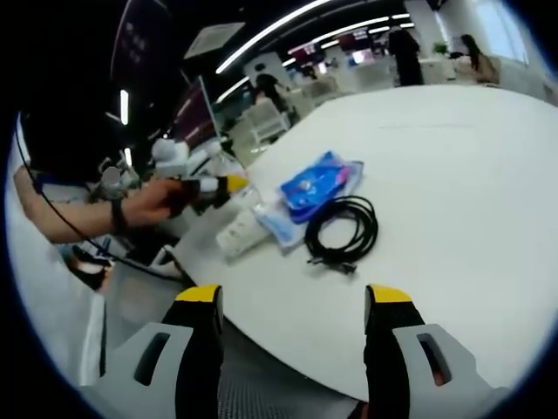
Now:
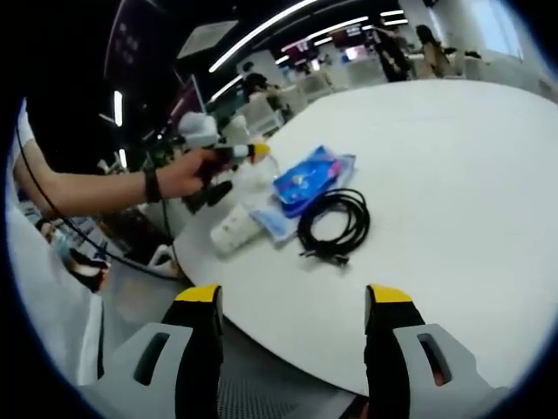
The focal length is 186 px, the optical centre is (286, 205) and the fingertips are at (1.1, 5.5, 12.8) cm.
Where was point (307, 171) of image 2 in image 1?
[315, 177]
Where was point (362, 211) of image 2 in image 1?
[371, 219]
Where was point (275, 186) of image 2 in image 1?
[282, 191]
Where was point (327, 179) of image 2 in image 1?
[335, 185]
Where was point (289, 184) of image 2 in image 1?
[296, 189]
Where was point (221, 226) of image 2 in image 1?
[228, 230]
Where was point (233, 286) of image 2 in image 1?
[236, 289]
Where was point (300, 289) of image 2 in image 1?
[306, 296]
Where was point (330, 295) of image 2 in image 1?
[337, 302]
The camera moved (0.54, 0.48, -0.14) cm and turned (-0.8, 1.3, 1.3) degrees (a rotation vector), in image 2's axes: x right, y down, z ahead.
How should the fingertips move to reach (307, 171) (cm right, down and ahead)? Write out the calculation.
Match in image 1: (315, 177)
Lens distortion: small
With the camera's turn undone = (315, 177) rotated by (0.8, -1.3, -1.3) degrees = (310, 174)
Disparity in x = 310 - 307 = 3 px, too small to triangulate
Depth by eye ~ 34.6 cm
Right of the camera ~ 4.0 cm
Down from the camera ~ -6.5 cm
From the fingertips = (right, down, depth) - fingertips = (4.0, -6.5, 34.6) - (1.1, 5.5, 12.8) = (2.9, -12.0, 21.8) cm
If I closed now, would that point be between the fingertips? no
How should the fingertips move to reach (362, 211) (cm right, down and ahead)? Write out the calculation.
Match in image 1: (371, 219)
Lens distortion: small
With the camera's turn undone = (371, 219) rotated by (0.8, -1.3, -1.3) degrees = (366, 214)
Disparity in x = 366 - 362 = 4 px, too small to triangulate
Depth by eye ~ 23.1 cm
Right of the camera ~ 10.1 cm
Down from the camera ~ 0.8 cm
From the fingertips = (right, down, depth) - fingertips = (10.1, 0.8, 23.1) - (1.1, 5.5, 12.8) = (9.0, -4.7, 10.3) cm
If I closed now, would that point be between the fingertips? no
